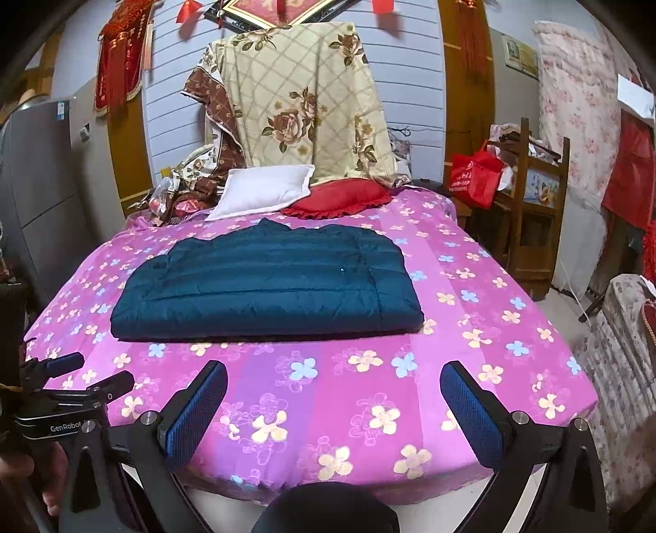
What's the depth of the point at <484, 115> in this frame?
100.1 centimeters.
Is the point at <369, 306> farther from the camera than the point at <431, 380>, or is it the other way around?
The point at <369, 306>.
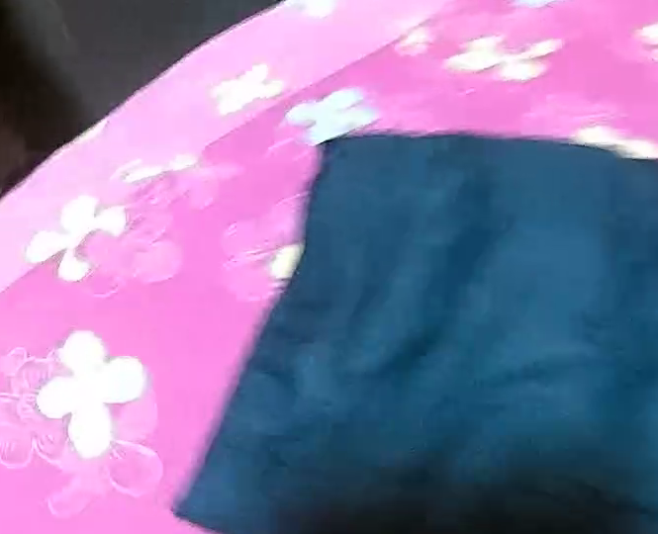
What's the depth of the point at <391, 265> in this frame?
15.6 centimeters.
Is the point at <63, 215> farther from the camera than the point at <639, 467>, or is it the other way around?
The point at <63, 215>.
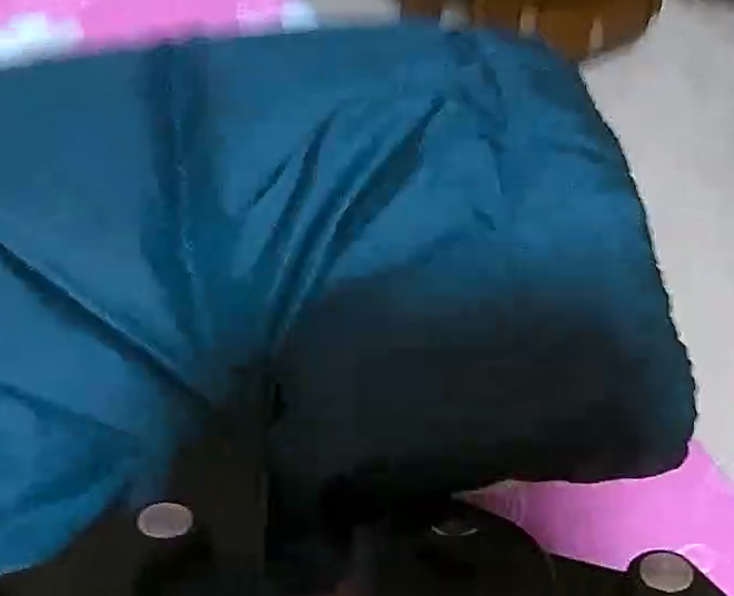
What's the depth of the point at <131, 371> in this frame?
12.7 centimeters.
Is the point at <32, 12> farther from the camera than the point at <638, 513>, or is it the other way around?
The point at <32, 12>.
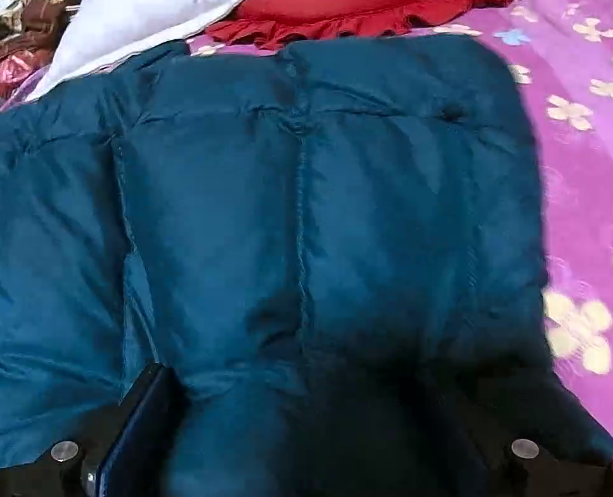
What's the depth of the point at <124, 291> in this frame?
11.4 centimeters.
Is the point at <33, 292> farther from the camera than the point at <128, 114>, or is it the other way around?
The point at <128, 114>.
